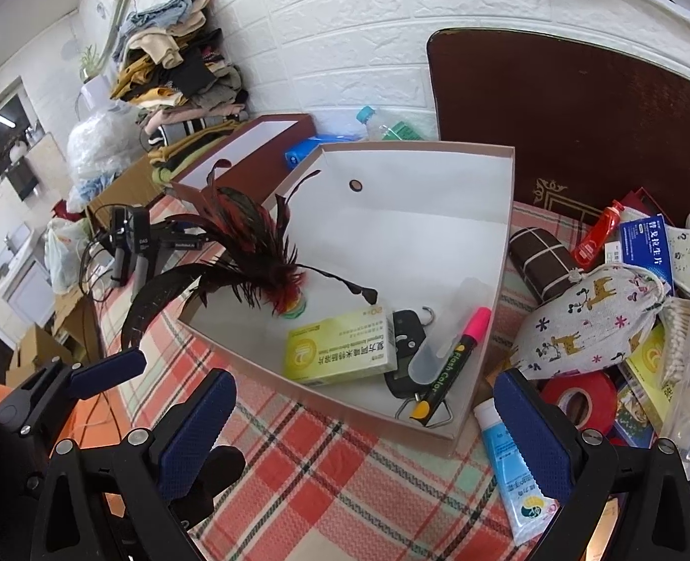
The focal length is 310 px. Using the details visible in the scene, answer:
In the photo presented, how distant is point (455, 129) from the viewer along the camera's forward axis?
398 millimetres

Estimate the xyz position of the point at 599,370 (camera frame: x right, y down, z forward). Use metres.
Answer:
(0.198, 0.072, 0.174)

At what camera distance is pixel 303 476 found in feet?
0.82

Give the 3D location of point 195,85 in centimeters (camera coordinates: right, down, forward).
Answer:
(-33.7, -42.5, 52.5)

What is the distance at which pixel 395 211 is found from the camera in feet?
1.46

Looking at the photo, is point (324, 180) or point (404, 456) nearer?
point (404, 456)

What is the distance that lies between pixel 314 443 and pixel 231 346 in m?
0.14

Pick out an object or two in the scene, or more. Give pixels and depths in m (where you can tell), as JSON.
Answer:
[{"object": "brown checked pouch", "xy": [544, 259], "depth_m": 0.280}, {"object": "blue tube", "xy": [514, 475], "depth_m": 0.185}, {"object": "deer-print pouch", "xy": [590, 324], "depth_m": 0.161}, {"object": "black key fob", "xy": [409, 334], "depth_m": 0.293}, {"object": "yellow medicine box", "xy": [340, 352], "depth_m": 0.291}, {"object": "blue medicine box", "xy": [645, 249]}]

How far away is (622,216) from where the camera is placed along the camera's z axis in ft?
0.75

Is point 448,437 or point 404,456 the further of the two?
point 404,456

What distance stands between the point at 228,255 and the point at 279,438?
7.65 inches

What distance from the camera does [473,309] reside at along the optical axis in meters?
0.31

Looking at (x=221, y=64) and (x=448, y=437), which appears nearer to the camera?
(x=448, y=437)

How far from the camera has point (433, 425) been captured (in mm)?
234

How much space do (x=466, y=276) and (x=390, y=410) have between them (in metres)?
0.18

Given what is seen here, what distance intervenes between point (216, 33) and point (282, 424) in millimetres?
803

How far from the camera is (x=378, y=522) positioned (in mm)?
204

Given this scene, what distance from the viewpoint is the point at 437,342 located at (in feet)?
0.98
